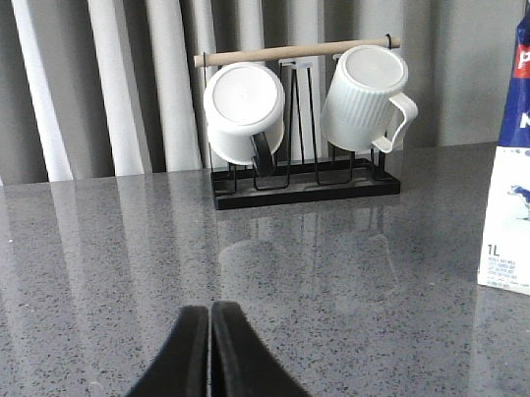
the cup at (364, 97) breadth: 10.0 centimeters
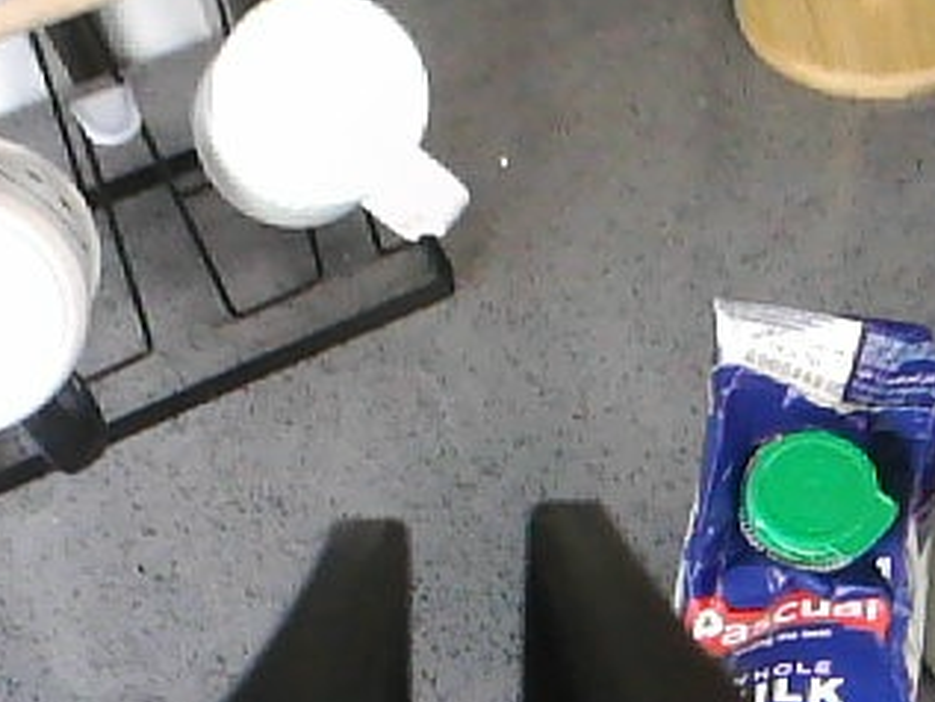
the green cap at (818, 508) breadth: 3.5 centimeters
